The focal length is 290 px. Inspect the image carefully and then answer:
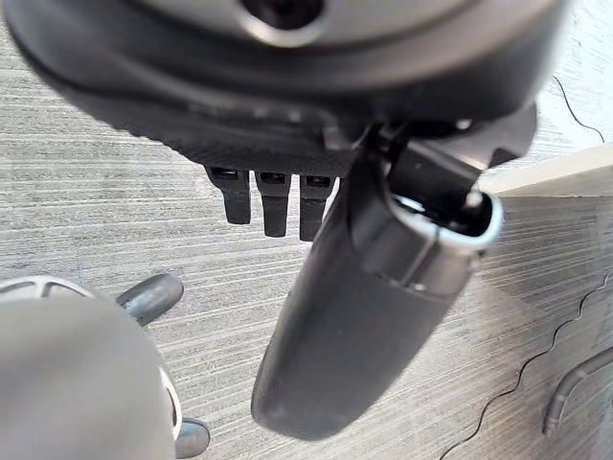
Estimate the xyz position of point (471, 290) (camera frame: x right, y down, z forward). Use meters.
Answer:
(0.496, 0.164, 0.952)

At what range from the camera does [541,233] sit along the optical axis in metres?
1.15

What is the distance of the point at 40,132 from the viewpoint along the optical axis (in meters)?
0.53

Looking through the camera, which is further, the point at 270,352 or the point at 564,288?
the point at 564,288

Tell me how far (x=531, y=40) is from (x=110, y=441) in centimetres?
23.8

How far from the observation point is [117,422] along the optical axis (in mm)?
172

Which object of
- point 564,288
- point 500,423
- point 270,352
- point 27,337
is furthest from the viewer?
point 564,288

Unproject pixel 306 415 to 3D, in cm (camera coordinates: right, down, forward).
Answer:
(-0.4, 4.9, 8.1)

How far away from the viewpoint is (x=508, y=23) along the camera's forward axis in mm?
37

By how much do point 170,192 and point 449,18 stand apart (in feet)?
2.16

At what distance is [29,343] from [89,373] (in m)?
0.04

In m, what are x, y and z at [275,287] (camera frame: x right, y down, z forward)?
(-0.105, 0.111, 0.680)

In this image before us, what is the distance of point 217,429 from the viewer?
2.007 feet

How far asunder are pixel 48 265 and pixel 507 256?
1.27 metres

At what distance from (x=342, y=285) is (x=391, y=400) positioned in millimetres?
866

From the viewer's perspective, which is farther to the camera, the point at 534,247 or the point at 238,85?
the point at 534,247

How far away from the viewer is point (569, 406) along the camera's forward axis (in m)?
1.13

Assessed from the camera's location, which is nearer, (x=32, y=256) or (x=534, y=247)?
(x=32, y=256)

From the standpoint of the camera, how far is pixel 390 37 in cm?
4.1

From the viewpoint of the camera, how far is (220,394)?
61.8 cm

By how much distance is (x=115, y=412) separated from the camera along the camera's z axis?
0.17m

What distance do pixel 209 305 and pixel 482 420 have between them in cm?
92.1

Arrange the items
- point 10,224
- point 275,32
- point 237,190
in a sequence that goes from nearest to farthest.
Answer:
point 275,32 < point 237,190 < point 10,224
